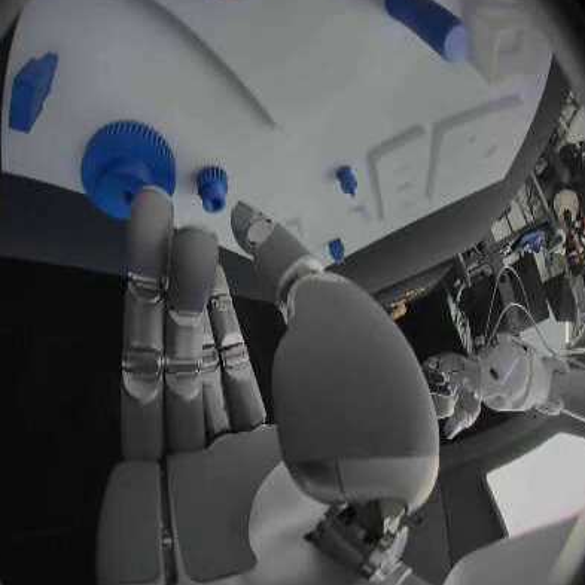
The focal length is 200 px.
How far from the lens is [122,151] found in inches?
2.89

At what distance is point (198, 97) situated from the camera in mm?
80

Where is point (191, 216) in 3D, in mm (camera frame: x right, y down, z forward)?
(-84, -53, 151)

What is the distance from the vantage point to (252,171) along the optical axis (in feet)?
0.447

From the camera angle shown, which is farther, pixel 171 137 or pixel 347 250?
pixel 347 250

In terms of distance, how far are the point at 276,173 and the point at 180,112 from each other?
7.8 cm

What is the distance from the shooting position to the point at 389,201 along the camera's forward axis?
0.203 metres

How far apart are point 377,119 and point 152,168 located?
0.150m

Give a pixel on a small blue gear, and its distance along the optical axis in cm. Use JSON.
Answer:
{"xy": [213, 182], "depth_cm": 11.3}

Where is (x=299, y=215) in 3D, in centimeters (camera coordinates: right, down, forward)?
(0.8, -6.3, 19.9)

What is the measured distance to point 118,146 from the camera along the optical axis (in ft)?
0.231

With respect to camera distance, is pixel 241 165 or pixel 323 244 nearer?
pixel 241 165

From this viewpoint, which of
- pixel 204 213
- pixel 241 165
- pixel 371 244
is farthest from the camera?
pixel 371 244

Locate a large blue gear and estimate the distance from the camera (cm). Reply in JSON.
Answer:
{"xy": [122, 164], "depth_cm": 7.5}

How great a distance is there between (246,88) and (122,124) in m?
0.068

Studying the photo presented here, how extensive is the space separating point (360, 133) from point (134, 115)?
14.6cm

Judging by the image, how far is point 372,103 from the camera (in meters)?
0.108

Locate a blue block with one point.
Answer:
[32, 90]

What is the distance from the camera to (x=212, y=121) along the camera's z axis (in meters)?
0.094

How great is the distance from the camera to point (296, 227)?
0.705 feet
